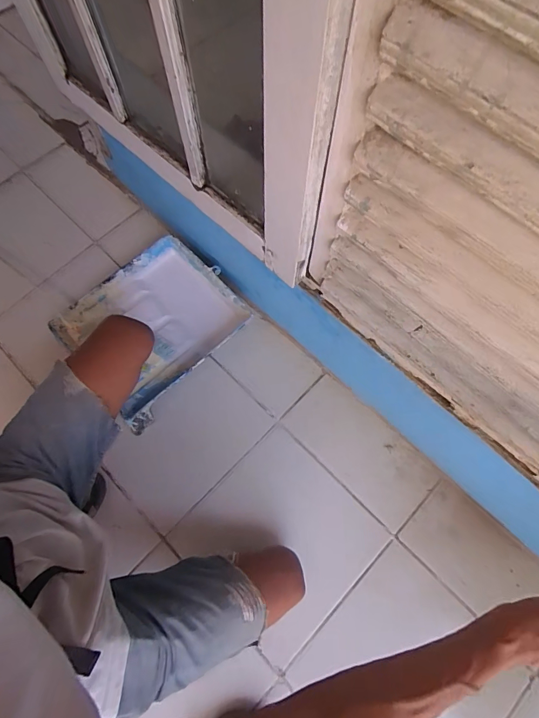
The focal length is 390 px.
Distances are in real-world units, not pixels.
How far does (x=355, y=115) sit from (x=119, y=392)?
549 millimetres

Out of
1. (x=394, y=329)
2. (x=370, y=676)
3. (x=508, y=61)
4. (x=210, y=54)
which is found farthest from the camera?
(x=210, y=54)

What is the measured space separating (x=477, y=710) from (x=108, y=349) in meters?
0.906

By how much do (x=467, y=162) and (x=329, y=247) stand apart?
0.804 feet

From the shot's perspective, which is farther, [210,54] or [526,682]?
[210,54]

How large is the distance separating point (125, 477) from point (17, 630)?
575 millimetres

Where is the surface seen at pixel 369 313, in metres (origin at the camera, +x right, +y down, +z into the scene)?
(0.146, -0.066, 0.569)

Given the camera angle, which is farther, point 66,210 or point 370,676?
point 66,210

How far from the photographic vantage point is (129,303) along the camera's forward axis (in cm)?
90.4

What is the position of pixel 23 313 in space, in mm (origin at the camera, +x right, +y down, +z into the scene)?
(-603, -110, 951)

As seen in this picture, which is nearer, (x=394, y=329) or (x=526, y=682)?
(x=394, y=329)

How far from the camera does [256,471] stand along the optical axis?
0.801m

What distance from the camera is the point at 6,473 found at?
1.805 ft

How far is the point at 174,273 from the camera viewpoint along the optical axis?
37.10 inches

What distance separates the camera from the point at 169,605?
564 millimetres

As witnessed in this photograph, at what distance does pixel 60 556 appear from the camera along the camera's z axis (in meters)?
0.468

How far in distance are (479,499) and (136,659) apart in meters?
0.668

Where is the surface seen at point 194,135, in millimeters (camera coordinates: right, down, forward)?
(-102, -305, 529)

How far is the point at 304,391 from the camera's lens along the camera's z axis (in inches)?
33.44

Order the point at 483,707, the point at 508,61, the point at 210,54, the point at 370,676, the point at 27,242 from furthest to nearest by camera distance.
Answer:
the point at 210,54 → the point at 27,242 → the point at 483,707 → the point at 370,676 → the point at 508,61

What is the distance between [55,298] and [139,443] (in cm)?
41.5

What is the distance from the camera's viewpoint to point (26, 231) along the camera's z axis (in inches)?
40.64

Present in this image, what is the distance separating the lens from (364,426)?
0.825 meters
